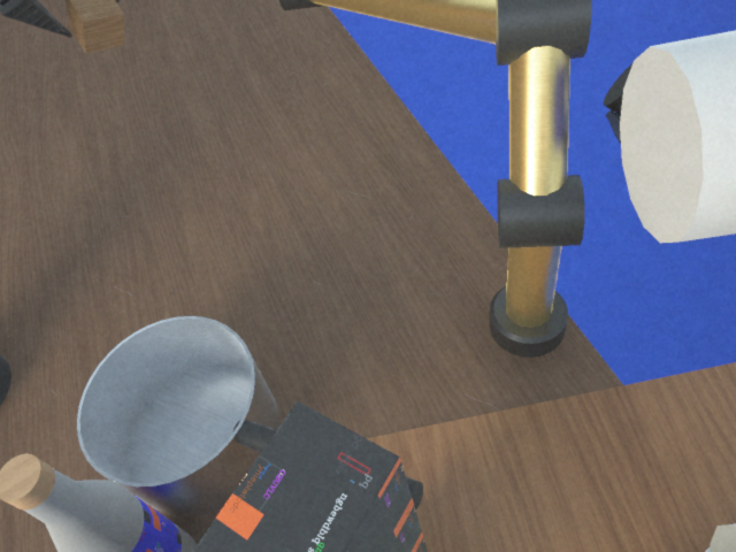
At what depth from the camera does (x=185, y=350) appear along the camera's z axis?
0.644 metres

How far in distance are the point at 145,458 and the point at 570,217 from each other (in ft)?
1.538

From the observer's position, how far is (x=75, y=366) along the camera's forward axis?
0.705 meters

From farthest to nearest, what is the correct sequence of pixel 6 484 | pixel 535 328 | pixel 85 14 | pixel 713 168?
pixel 85 14, pixel 535 328, pixel 6 484, pixel 713 168

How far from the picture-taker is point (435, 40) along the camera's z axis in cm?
252.8

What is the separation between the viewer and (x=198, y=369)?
0.672 meters

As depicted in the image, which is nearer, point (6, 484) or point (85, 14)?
point (6, 484)

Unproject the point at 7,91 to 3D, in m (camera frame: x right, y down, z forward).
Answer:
(-0.671, -0.343, 1.110)

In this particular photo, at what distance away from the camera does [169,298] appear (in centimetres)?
74.6

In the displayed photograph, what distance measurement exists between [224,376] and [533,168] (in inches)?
15.30

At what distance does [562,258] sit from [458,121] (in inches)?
27.53

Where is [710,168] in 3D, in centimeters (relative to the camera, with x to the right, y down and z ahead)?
(16.2, -5.1, 29.7)

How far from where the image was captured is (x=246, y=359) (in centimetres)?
61.9

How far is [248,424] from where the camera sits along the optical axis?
52.2cm

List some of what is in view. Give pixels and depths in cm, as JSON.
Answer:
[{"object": "cube", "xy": [96, 23], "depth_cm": 67.6}, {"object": "bottle", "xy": [87, 511], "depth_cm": 41.4}, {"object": "pot", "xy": [179, 415], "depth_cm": 64.1}]

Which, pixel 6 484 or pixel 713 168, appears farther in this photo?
pixel 6 484

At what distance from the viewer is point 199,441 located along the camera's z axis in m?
0.620

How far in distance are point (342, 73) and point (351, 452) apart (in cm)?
80.1
